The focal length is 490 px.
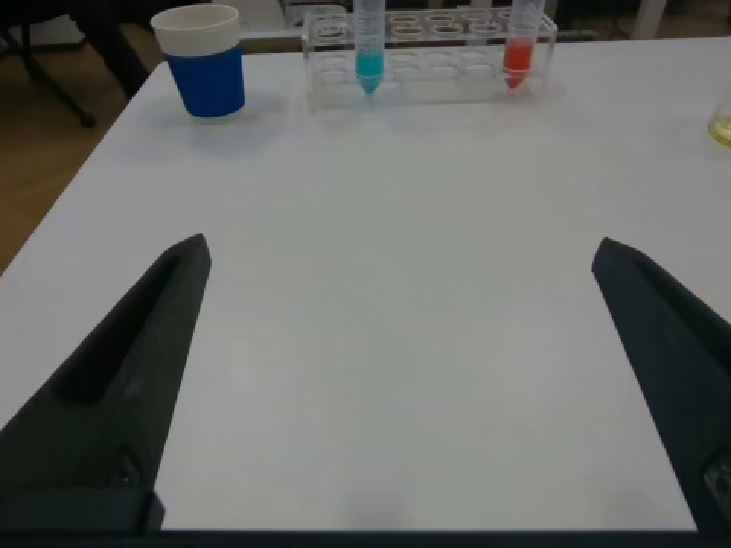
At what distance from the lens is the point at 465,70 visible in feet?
1.72

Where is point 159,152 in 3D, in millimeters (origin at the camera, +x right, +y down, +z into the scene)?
(-190, -112, 450)

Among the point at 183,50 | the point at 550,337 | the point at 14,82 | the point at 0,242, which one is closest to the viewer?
the point at 550,337

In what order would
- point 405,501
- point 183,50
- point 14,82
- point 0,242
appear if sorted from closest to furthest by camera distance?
point 405,501
point 183,50
point 0,242
point 14,82

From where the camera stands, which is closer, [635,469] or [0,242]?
[635,469]

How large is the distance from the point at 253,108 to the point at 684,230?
40.5 centimetres

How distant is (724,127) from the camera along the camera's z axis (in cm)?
42.9

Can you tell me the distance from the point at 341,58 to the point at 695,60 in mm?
422

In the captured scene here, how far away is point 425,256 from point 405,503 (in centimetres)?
16.7

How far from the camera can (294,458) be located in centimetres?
24.0

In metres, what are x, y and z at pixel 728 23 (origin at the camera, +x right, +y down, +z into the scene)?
(2.055, -1.418, 2.758)

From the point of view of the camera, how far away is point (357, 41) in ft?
1.54

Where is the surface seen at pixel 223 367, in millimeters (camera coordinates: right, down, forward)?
(-81, 53, 279)

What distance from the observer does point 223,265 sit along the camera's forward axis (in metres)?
0.34

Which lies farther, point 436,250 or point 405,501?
point 436,250

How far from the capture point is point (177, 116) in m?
0.50

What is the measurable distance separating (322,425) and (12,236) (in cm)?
168.9

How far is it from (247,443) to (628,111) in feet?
1.55

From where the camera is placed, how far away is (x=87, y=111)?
214.9 centimetres

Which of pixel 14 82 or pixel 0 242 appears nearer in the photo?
pixel 0 242

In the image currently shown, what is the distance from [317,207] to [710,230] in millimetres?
290

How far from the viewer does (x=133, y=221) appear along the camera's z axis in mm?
377

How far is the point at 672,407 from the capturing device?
9.7cm
